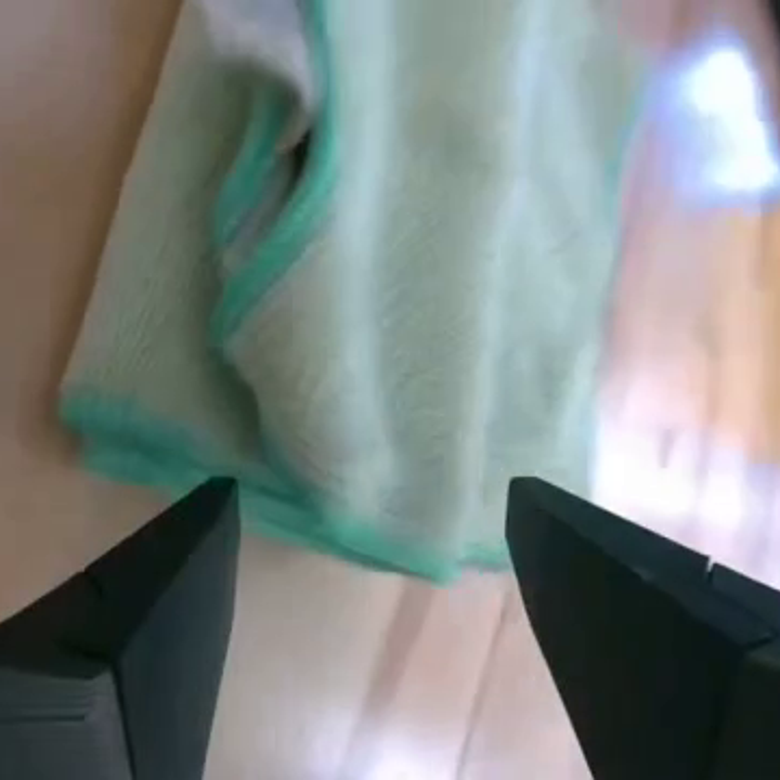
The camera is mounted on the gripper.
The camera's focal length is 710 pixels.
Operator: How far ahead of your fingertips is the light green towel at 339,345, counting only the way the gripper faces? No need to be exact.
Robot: 44 mm
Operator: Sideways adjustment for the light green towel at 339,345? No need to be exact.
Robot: 7 mm left
